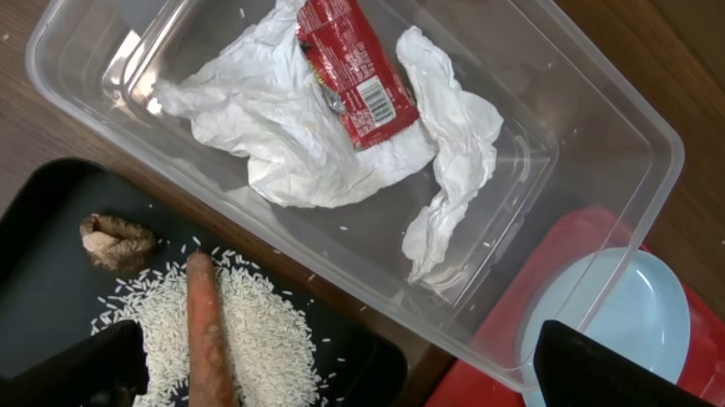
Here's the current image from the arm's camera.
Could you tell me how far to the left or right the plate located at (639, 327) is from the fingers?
Right by 28.6 centimeters
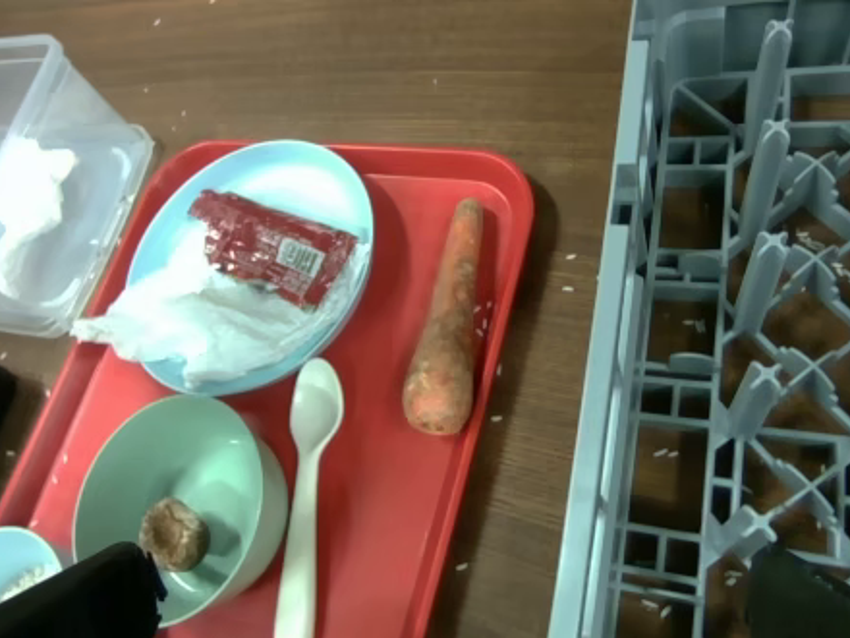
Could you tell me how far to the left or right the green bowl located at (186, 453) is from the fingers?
Left by 15.6 centimeters
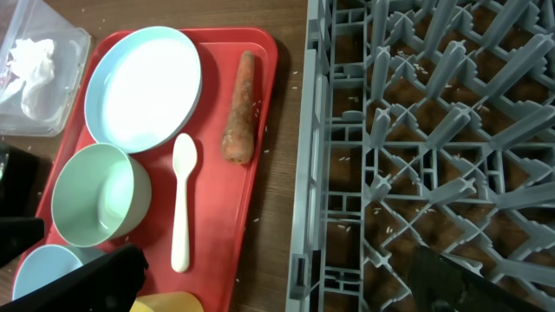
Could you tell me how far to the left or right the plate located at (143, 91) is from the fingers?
Left by 18.6 centimeters
